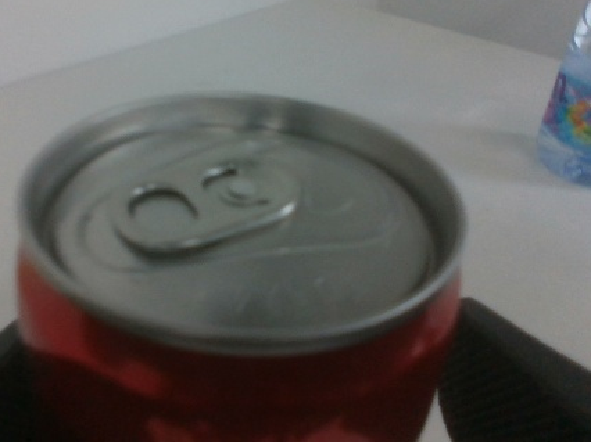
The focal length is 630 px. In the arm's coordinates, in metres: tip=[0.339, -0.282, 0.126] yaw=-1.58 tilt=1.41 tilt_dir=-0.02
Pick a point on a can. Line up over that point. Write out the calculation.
Can: at (237, 262)
Where the gripper would land: (242, 434)
Gap right in the image ≈ 0.004 m
Gap up in the image ≈ 0.123 m
Image right, in the arm's axes = (cos(yaw), sin(yaw)) = (cos(-1.58), sin(-1.58)) = (-0.009, -1.000)
Image up, in the arm's axes = (-sin(yaw), cos(yaw)) = (1.000, -0.009)
Move = gap right * image right + gap up * image up = 0.004 * (-0.009, -1.000) + 0.123 * (1.000, -0.009) = (0.123, -0.005) m
Target = tip + move = (0.339, -0.282) + (0.123, -0.005) = (0.462, -0.287) m
Distance to move = sqrt(0.123^2 + (-0.005)^2) = 0.123 m
Lined up to begin with (within 0.02 m)? 0.123 >= 0.02, so no
